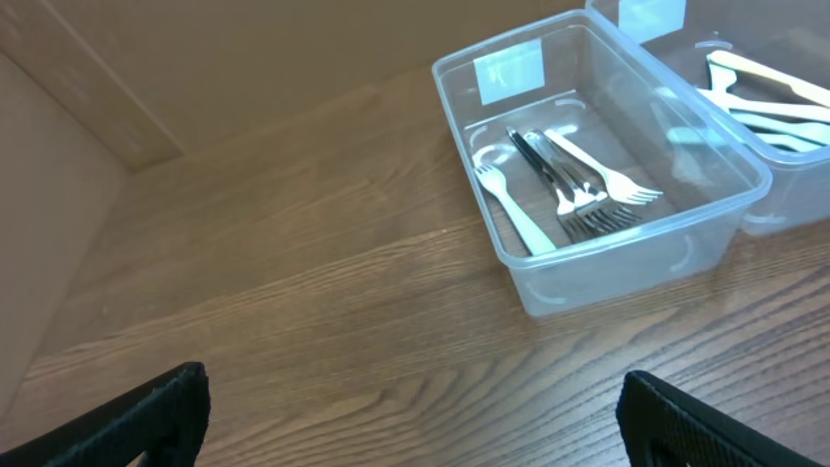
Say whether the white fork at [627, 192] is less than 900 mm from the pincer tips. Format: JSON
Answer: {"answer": true}
